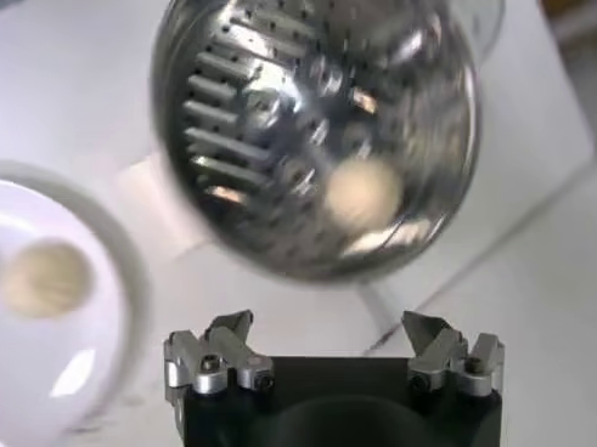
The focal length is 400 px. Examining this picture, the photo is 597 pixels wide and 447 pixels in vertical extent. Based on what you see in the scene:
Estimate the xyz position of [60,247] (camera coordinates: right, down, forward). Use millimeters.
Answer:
(-269, 27, 454)

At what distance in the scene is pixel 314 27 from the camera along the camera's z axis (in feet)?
1.31

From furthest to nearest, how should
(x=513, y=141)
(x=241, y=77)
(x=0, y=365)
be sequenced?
(x=513, y=141) → (x=0, y=365) → (x=241, y=77)

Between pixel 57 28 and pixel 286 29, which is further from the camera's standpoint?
pixel 57 28

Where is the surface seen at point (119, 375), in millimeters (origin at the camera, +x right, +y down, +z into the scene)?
(-215, 184, 482)

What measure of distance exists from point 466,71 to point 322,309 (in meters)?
0.35

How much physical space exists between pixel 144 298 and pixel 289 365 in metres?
0.38

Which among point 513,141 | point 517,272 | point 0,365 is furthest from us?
point 513,141

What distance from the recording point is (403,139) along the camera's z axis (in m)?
0.43

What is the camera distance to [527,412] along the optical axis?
402 mm

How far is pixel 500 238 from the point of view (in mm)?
642

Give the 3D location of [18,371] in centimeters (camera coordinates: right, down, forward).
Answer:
(-31.5, 16.6, 45.3)

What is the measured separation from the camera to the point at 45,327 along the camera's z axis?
1.510ft

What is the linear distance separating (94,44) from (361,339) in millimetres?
519

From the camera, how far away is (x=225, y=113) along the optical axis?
0.38 meters

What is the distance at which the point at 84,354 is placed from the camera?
1.535 ft

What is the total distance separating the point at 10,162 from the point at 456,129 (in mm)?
483

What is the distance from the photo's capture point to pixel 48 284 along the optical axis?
0.46 m

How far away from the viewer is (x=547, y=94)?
67.5 centimetres

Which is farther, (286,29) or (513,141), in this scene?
(513,141)

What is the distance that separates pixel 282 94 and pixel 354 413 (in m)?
0.33

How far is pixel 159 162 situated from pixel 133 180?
0.03m
